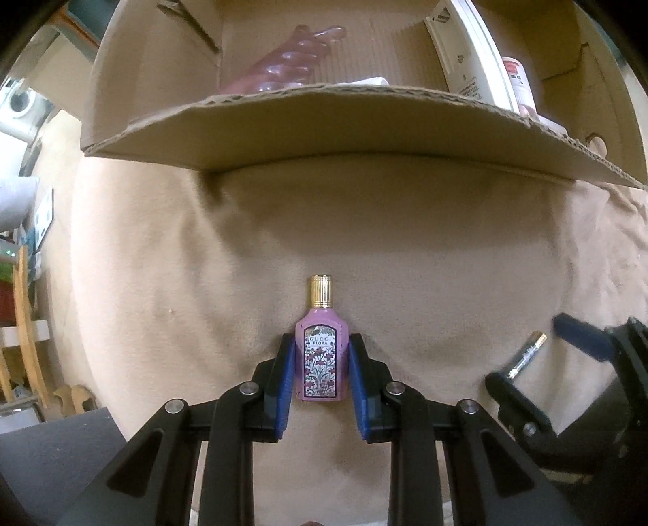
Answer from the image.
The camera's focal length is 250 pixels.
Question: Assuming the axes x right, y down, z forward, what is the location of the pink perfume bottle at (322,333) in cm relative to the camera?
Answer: (0.1, 2.5, 10.6)

